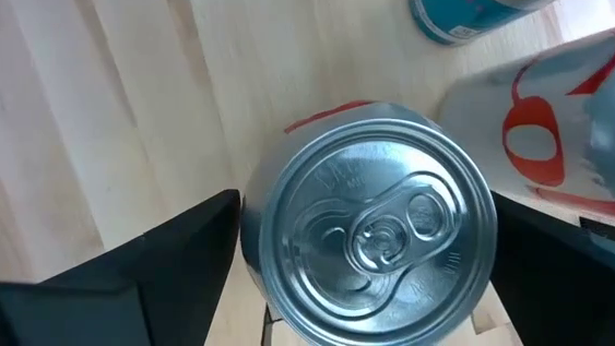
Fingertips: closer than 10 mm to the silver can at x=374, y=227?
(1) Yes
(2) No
2
